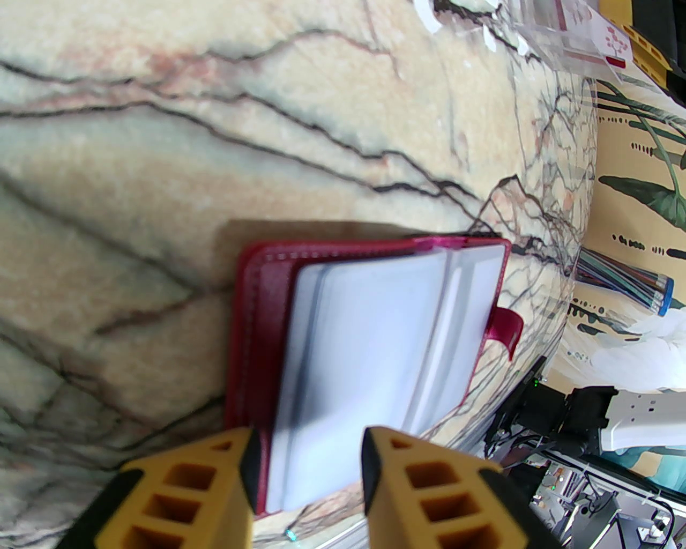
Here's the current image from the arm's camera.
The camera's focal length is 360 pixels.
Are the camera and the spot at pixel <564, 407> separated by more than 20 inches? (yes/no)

No.

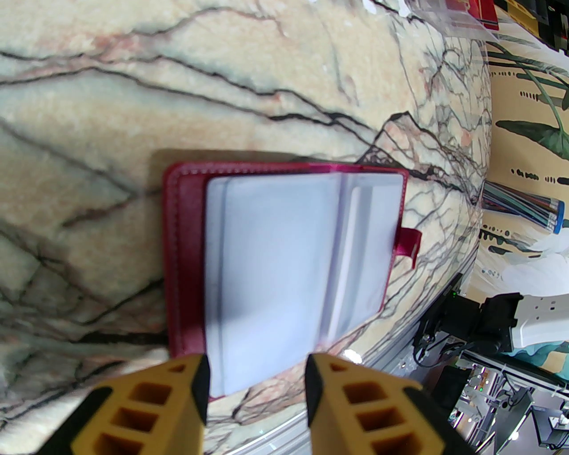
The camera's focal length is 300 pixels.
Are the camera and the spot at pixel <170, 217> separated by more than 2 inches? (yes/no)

Yes.

